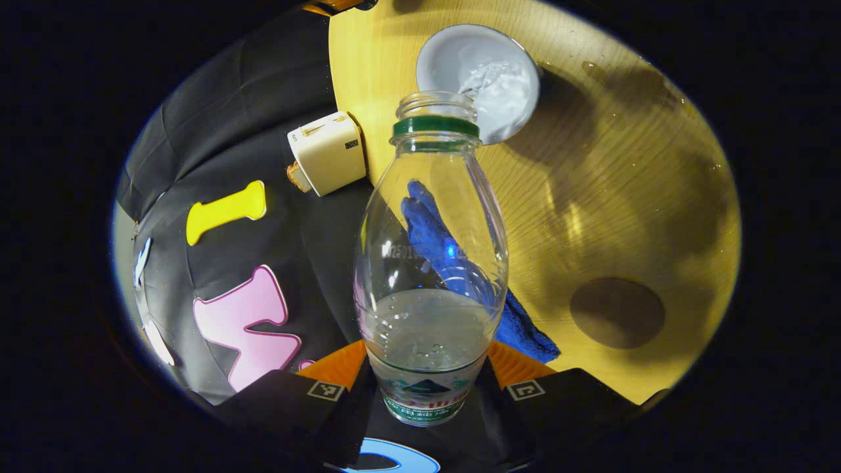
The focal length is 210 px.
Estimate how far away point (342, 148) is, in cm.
41.1
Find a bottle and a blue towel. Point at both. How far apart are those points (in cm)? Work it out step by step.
Bottle: at (430, 270), depth ≈ 7.1 cm
Blue towel: at (433, 242), depth ≈ 7.0 cm
Offset across the image ≈ 1.1 cm
Depth offset = 7.1 - 7.0 = 0.1 cm
Straight-line distance = sqrt(offset across the image^2 + depth offset^2) = sqrt(1.1^2 + 0.1^2) = 1.1 cm
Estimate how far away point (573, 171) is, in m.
0.115
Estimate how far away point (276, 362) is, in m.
0.244
